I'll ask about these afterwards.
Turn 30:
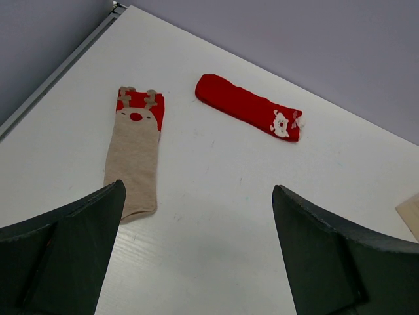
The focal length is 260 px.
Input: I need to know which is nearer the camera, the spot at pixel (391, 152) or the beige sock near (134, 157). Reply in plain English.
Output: Of the beige sock near (134, 157) and the spot at pixel (391, 152), the one nearer the lens is the beige sock near (134, 157).
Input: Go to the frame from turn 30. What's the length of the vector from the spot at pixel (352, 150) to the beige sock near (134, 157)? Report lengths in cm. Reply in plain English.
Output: The real-world distance between the spot at pixel (352, 150) and the beige sock near (134, 157) is approximately 48.4 cm.
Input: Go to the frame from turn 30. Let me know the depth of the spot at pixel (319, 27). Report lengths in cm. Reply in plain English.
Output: In camera coordinates, the spot at pixel (319, 27) has a depth of 51.6 cm.
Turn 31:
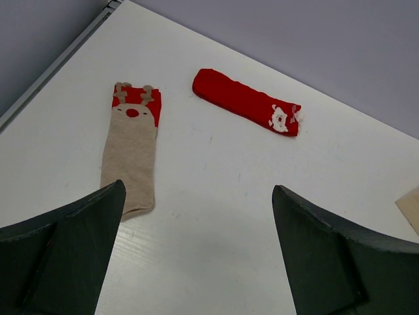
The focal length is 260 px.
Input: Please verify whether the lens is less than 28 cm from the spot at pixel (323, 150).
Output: no
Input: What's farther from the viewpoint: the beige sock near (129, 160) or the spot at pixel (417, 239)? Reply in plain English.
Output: Of the beige sock near (129, 160) and the spot at pixel (417, 239), the camera is farther from the spot at pixel (417, 239).
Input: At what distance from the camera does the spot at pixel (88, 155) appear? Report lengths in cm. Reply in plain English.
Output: The spot at pixel (88, 155) lies at roughly 40.1 cm from the camera.
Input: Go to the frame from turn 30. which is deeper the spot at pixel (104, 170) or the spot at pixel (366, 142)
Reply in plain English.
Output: Of the spot at pixel (104, 170) and the spot at pixel (366, 142), the one with the larger depth is the spot at pixel (366, 142).
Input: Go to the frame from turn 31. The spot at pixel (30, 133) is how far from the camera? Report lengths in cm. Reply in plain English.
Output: As far as I can tell, the spot at pixel (30, 133) is 39.0 cm from the camera.
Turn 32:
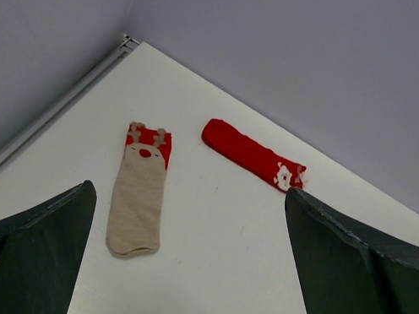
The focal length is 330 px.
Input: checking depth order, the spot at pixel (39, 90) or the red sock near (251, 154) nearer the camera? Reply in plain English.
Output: Of the spot at pixel (39, 90) and the red sock near (251, 154), the shallower in depth is the spot at pixel (39, 90).
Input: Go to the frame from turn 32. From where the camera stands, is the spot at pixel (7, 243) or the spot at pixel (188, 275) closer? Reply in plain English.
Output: Between the spot at pixel (7, 243) and the spot at pixel (188, 275), the one more in the foreground is the spot at pixel (7, 243).
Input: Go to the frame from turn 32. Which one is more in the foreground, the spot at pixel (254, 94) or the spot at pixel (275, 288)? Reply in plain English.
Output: Between the spot at pixel (254, 94) and the spot at pixel (275, 288), the one more in the foreground is the spot at pixel (275, 288).
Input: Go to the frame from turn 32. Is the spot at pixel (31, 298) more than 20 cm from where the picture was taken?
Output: no
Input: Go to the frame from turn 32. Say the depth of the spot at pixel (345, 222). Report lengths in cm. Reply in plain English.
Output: In camera coordinates, the spot at pixel (345, 222) has a depth of 10.2 cm.
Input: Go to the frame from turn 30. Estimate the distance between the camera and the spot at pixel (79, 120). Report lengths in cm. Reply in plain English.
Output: The spot at pixel (79, 120) appears at a camera distance of 43.0 cm.
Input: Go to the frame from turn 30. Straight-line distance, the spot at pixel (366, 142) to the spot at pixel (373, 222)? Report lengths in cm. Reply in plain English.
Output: The straight-line distance between the spot at pixel (366, 142) and the spot at pixel (373, 222) is 20.3 cm.
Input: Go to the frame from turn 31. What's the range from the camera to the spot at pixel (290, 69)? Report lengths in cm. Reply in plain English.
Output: The spot at pixel (290, 69) sits 61.7 cm from the camera.
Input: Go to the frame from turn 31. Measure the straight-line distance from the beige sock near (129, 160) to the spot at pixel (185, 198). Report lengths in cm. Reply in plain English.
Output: The beige sock near (129, 160) and the spot at pixel (185, 198) are 10.5 cm apart.
